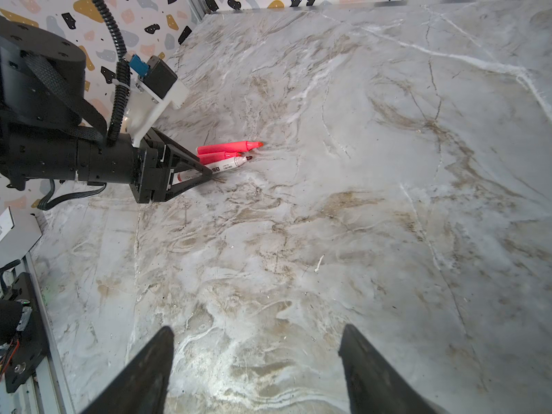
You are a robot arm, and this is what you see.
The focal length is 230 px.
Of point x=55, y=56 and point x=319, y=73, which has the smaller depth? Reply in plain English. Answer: Of point x=55, y=56 and point x=319, y=73, the shallower in depth is point x=55, y=56.
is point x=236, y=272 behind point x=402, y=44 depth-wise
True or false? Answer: False.
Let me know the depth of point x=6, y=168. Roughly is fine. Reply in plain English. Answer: The z-distance from the camera to point x=6, y=168 is 193 millimetres.
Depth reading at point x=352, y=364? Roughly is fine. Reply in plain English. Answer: The depth of point x=352, y=364 is 86 millimetres.
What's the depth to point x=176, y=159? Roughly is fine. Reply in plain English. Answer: In this image, the depth of point x=176, y=159 is roughly 276 millimetres.
